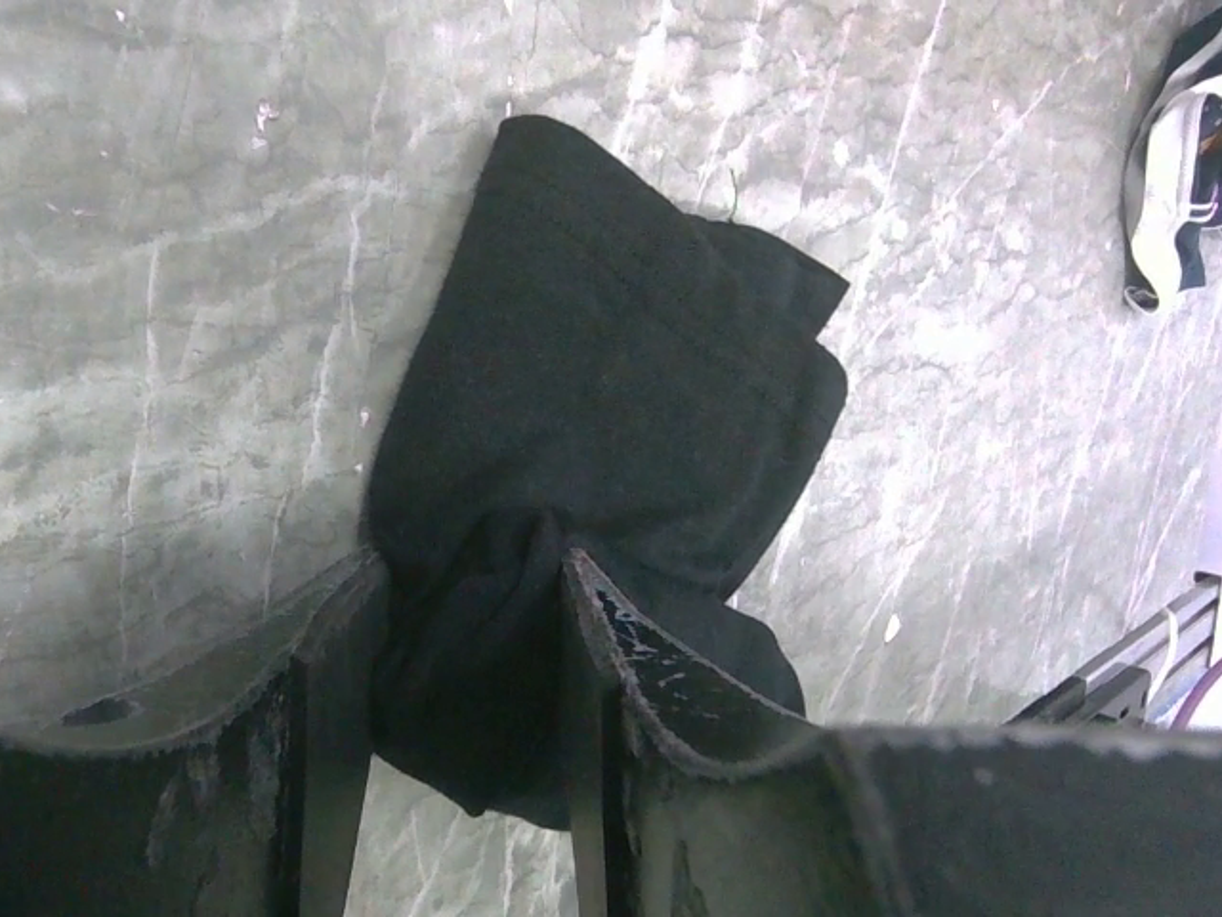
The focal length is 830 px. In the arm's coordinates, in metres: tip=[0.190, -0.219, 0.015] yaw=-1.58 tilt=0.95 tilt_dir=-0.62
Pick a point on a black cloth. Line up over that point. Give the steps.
Black cloth: at (621, 402)
Where the gripper would land: (464, 560)
Gap right in the image ~ 0.028 m
Gap up in the image ~ 0.027 m
Image right, in the arm's axes = (cos(yaw), sin(yaw)) = (cos(-1.58), sin(-1.58)) = (-0.009, -1.000)
Image up, in the arm's axes = (-sin(yaw), cos(yaw)) = (1.000, -0.009)
Move = gap right * image right + gap up * image up = 0.028 * (-0.009, -1.000) + 0.027 * (1.000, -0.009) = (0.027, -0.028) m
New position = tip + move = (0.190, -0.219) + (0.027, -0.028) = (0.217, -0.247) m
Distance to move = sqrt(0.027**2 + (-0.028)**2) = 0.039 m
Lined up before moving (within 0.02 m)? 0.039 >= 0.02, so no
